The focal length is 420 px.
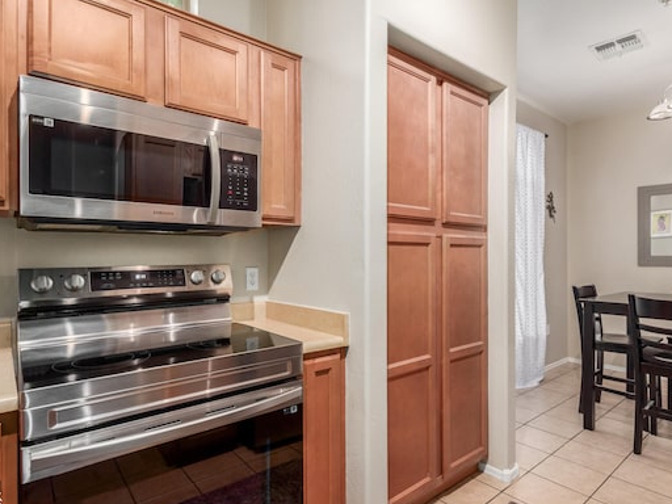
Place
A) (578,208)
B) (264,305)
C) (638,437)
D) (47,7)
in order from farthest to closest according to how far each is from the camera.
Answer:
(578,208) > (638,437) > (264,305) > (47,7)

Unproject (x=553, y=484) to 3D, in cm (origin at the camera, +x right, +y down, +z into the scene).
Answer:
(118, 126, 233)

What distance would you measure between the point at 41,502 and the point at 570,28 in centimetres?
368

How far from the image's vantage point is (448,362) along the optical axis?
2.14 m

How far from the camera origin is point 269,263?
2218 mm

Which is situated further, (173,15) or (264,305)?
(264,305)

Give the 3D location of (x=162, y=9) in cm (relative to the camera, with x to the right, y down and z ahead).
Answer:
(-66, -91, 159)

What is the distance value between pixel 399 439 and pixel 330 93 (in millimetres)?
1554

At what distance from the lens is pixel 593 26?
9.50 feet

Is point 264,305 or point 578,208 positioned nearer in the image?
point 264,305

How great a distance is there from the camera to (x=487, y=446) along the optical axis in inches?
94.5

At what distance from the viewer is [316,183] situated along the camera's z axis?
1901 mm

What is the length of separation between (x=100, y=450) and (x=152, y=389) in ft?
0.64

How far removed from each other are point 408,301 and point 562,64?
2.77m

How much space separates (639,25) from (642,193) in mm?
2097

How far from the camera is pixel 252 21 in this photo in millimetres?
2164

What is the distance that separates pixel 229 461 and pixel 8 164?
118 centimetres

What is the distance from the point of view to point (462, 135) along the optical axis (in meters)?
2.24

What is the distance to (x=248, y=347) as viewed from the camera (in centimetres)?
154

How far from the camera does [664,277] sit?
4.23 m

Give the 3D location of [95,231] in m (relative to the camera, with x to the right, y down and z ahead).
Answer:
(-0.97, -0.08, 1.69)

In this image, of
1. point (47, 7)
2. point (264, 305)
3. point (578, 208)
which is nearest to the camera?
point (47, 7)

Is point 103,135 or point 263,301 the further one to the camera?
point 263,301
